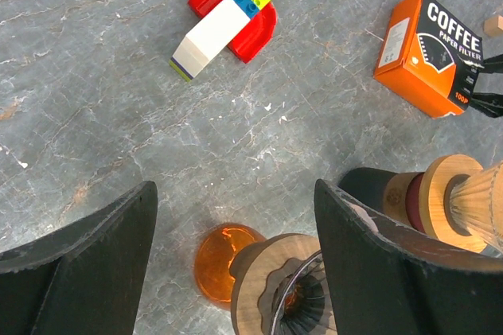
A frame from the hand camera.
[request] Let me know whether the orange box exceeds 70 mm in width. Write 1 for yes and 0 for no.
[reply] 1
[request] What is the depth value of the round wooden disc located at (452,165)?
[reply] I'd estimate 334 mm.
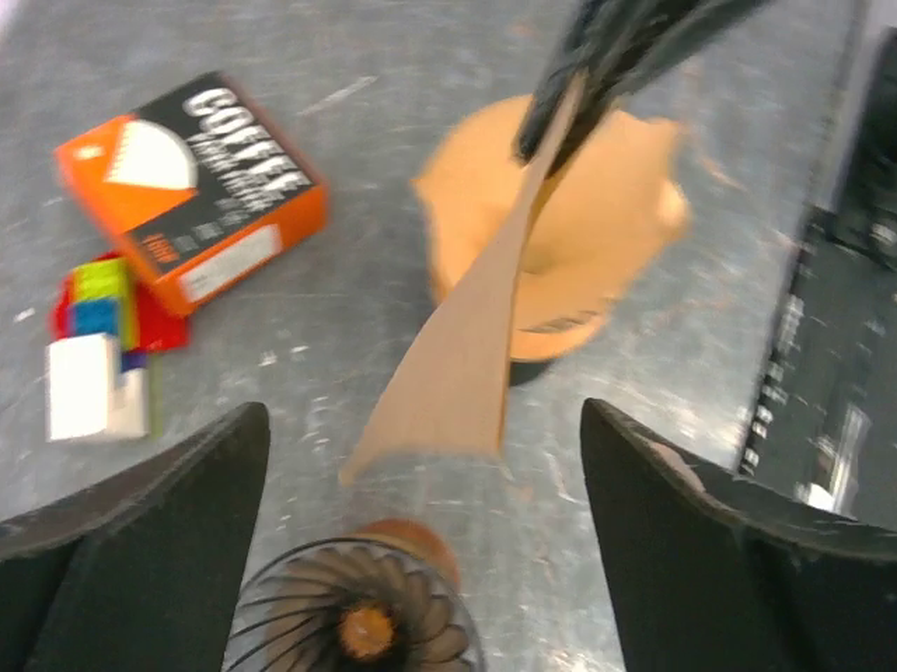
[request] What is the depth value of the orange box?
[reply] I'd estimate 422 mm.
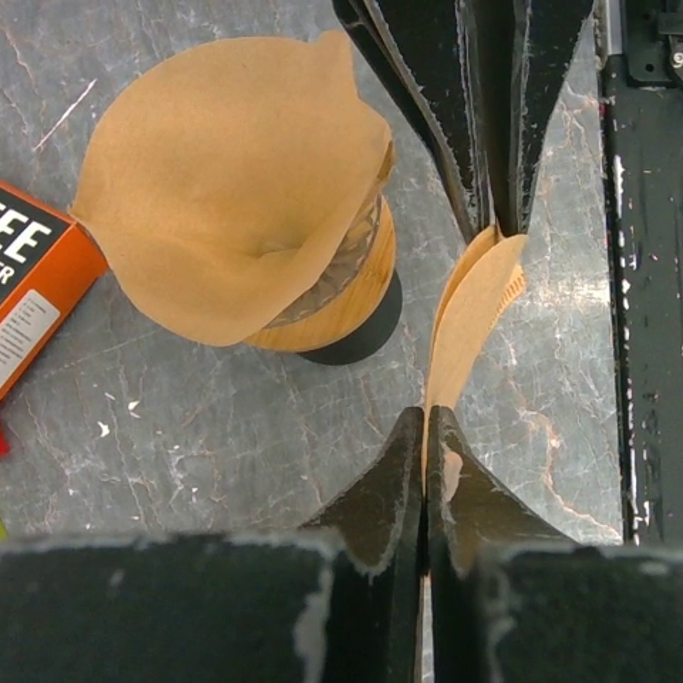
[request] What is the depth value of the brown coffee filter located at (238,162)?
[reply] I'd estimate 244 mm.
